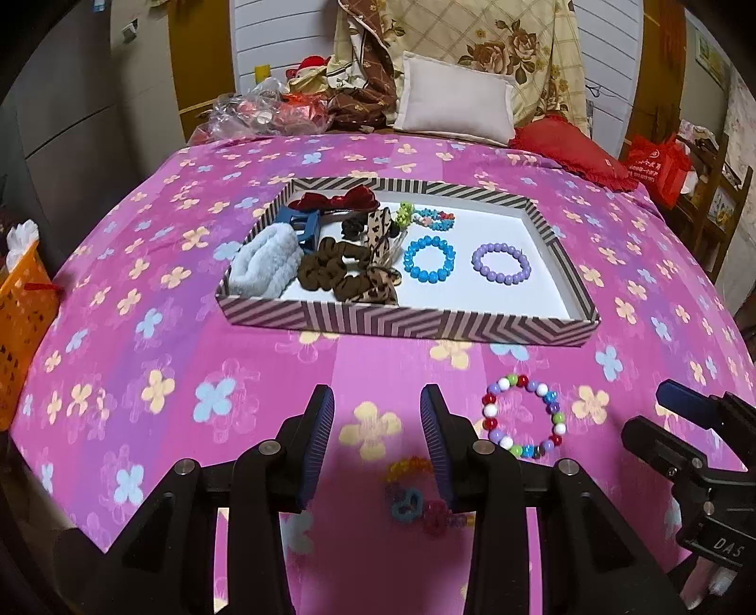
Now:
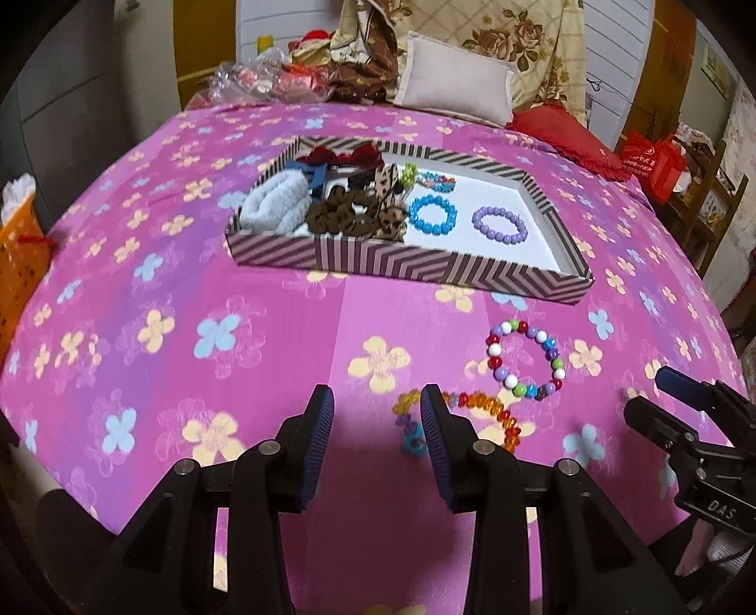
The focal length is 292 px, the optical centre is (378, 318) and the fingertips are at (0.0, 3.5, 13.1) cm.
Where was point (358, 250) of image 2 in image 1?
[347, 313]
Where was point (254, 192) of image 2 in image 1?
[243, 249]
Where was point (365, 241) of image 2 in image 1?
[353, 305]
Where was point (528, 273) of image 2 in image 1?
[527, 323]
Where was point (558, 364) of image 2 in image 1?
[558, 419]
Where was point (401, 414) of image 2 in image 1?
[391, 482]
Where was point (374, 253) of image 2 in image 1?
[364, 316]
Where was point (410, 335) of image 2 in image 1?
[402, 399]
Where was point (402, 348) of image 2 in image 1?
[394, 414]
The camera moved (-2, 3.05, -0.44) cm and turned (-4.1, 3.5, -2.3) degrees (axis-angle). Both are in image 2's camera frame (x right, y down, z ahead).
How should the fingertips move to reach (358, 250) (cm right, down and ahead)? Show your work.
In image 1: (347, 313)
Lens distortion: small
With the camera's turn undone = (347, 313) rotated by (4.1, -3.5, 2.3) degrees = (329, 290)
Parallax in y = 290 - 250 = 40 px
Pixels from centre = 290 - 318 = -28 px
Depth = (focal length * move down - pixels from centre * move ahead) / parallax = (292 * 3.05 - (-28) * (-0.44)) / 40 = (890.6 - 12.32) / 40 = 878.28 / 40 = 22.0 cm
Right of the camera = (x - centre x) * depth / focal length = (358 - 378) * 22.0 / 292 = -1.5 cm
Down from the camera = (y - centre y) * depth / focal length = (250 - 318) * 22.0 / 292 = -5.1 cm
Offset = (right, down, depth) - fingertips = (-1.5, -5.1, 22.0) - (0.0, 3.5, 13.1) = (-1.5, -8.6, 8.9) cm
If I closed now, would that point be between the fingertips? no
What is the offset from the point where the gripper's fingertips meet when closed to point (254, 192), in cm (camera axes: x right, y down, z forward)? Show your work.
In image 1: (243, 249)
Lens distortion: too large to triangulate
Estimated depth ≈ 22.1 cm
Right of the camera ≈ -10.8 cm
Down from the camera ≈ -11.0 cm
Offset = (right, down, depth) - fingertips = (-10.8, -11.0, 22.1) - (0.0, 3.5, 13.1) = (-10.8, -14.5, 9.0) cm
If I closed now, would that point be between the fingertips? no
